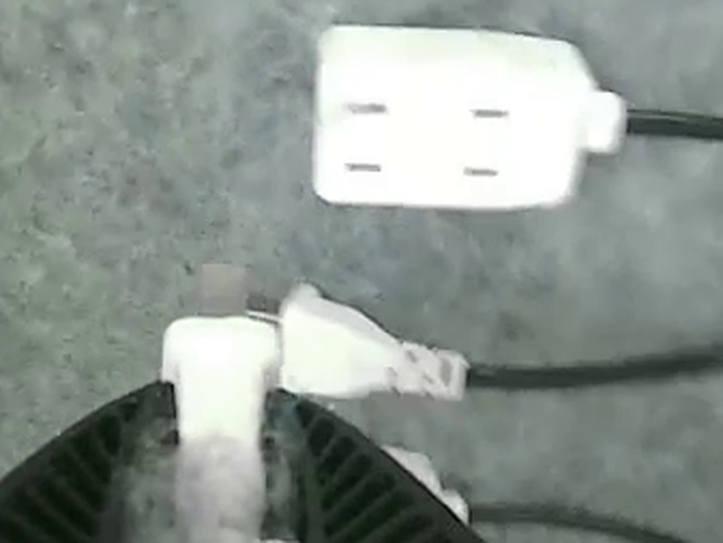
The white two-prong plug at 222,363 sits 12.4 cm from the camera.
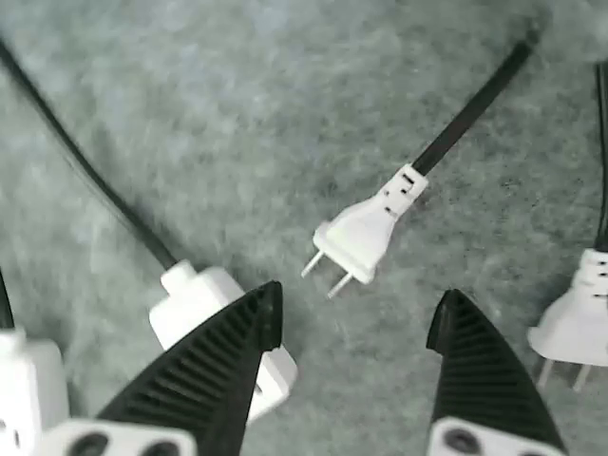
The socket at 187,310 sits 14.8 cm from the camera.
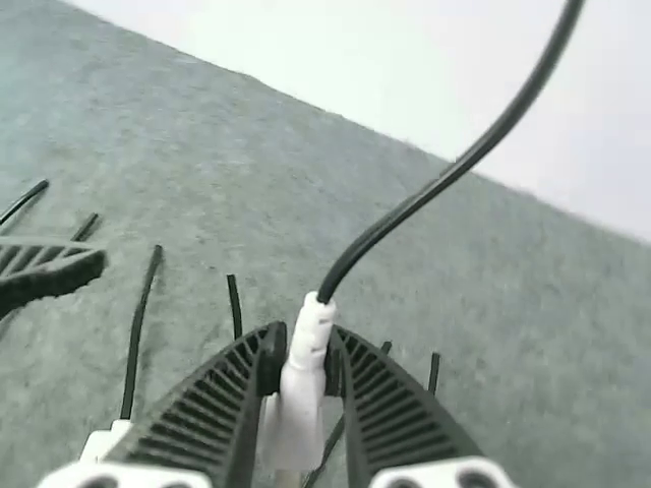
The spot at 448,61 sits 39.0 cm from the camera.
